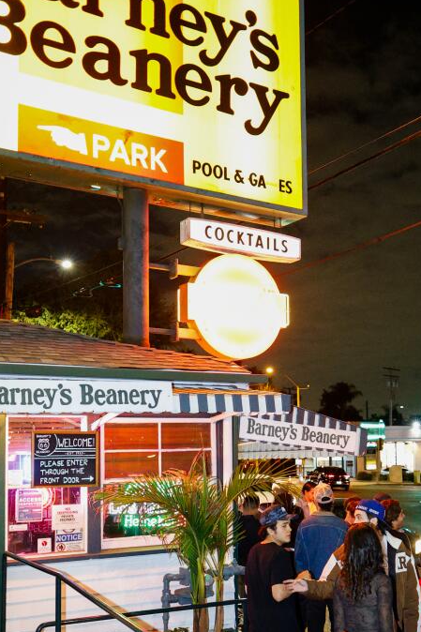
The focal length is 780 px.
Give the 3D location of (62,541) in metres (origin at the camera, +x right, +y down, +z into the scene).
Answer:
(-1.59, 2.43, 8.34)

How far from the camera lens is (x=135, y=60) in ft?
33.2

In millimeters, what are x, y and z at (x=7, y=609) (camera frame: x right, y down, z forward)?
(-1999, 2894, 7625)

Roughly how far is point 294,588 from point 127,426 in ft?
12.6

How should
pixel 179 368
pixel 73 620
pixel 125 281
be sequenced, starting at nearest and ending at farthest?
pixel 73 620
pixel 179 368
pixel 125 281

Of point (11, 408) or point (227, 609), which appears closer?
point (11, 408)

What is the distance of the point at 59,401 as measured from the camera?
24.1 ft

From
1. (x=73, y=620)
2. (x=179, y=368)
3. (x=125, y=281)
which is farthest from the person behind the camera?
(x=125, y=281)

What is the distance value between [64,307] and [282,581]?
33.0 metres

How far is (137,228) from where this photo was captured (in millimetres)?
9962

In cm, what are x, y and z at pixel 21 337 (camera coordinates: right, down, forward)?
(-210, 25, 880)

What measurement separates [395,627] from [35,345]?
15.6 ft

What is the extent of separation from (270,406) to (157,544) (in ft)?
6.74

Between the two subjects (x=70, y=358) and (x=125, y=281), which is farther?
(x=125, y=281)

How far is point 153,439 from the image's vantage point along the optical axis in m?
9.16

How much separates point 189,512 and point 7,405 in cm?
207

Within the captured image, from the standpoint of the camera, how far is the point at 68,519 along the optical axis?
8.39 metres

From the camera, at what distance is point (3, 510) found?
7.76 metres

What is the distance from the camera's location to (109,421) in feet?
29.0

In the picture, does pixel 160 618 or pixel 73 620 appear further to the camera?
pixel 160 618

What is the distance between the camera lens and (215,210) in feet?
35.7

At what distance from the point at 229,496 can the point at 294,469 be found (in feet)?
5.02

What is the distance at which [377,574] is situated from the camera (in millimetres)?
4943
